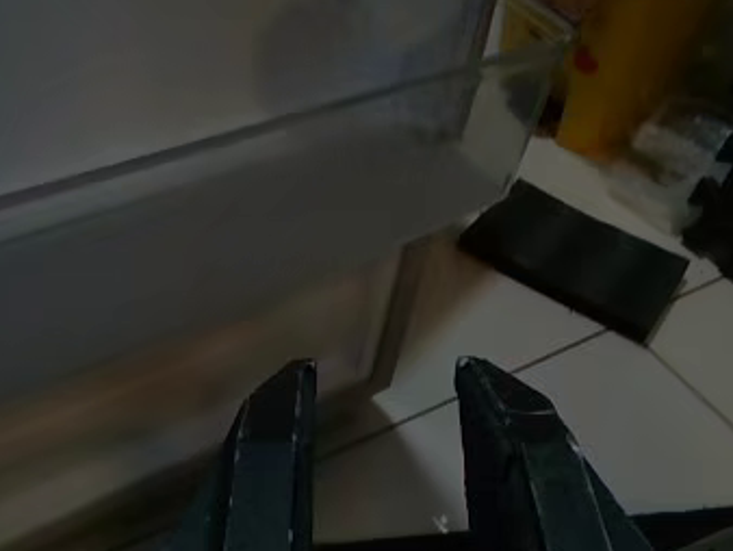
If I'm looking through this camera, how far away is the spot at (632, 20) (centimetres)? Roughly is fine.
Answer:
97 centimetres
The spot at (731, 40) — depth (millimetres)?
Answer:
1065 millimetres
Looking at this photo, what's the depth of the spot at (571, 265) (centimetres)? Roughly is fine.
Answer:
91 centimetres
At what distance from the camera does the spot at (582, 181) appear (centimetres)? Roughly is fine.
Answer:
104 centimetres
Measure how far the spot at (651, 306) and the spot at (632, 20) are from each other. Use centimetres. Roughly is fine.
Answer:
32 centimetres
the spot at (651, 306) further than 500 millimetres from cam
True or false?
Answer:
True
